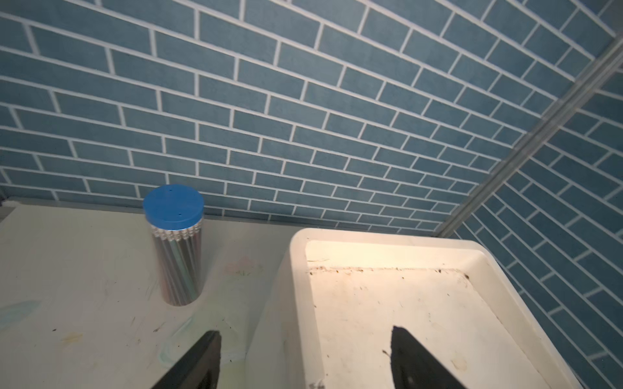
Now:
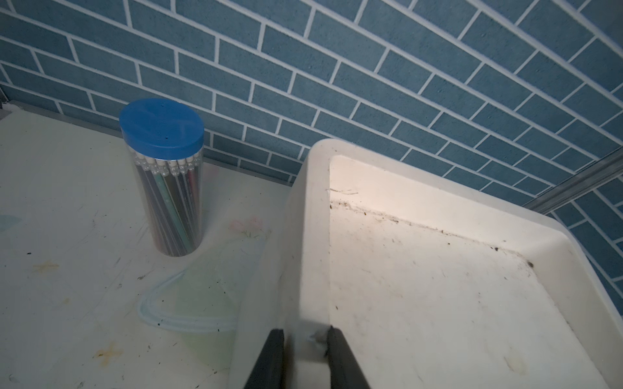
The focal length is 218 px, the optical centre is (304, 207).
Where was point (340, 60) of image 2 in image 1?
[295, 125]
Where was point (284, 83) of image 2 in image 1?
[254, 147]
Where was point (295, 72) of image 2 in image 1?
[261, 137]
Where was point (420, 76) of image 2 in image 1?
[356, 126]
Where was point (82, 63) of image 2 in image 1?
[81, 157]
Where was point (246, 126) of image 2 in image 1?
[226, 183]
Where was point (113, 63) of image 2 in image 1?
[108, 153]
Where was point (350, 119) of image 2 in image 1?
[311, 163]
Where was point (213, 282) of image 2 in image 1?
[219, 321]
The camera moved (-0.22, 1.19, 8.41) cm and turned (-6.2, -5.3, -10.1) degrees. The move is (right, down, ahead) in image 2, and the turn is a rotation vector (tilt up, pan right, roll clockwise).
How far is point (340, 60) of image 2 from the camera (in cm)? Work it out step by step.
Match in image 1: (295, 125)
Lens distortion: small, but non-square pixels can throw off triangulation
Depth by eye: about 34.2 cm
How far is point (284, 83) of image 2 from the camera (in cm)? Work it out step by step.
Match in image 1: (254, 147)
Lens distortion: small, but non-square pixels can throw off triangulation
Depth by eye: about 36.9 cm
